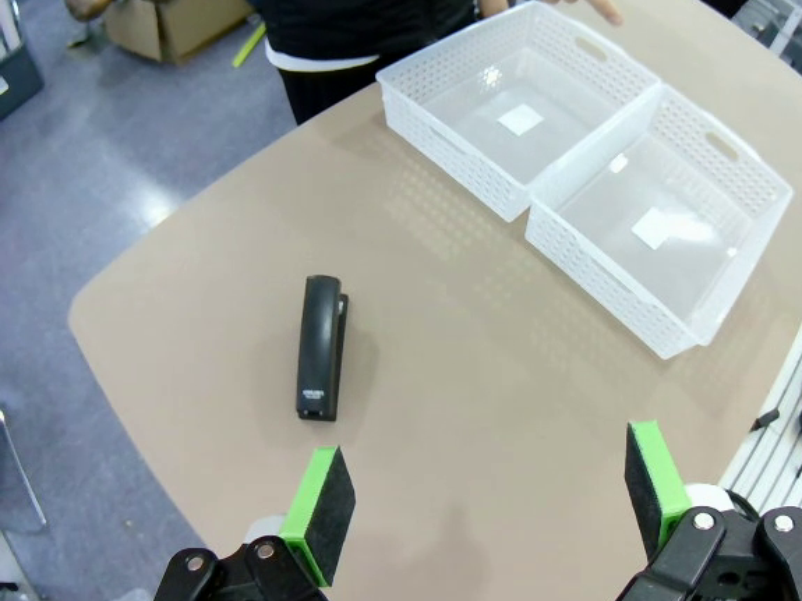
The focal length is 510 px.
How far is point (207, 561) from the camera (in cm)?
8.6
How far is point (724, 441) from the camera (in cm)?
44.5
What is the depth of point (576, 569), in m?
0.384
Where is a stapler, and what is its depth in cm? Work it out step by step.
Pixel: (320, 343)
Endpoints: (313, 420), (328, 276)
Apparent span = √((328 − 313)² + (420 − 276)²) = 145 px
Real span ≈ 11.9 cm
Distance = focal length × real span / apparent span = 510 × 11.9 / 145 = 41.9 cm
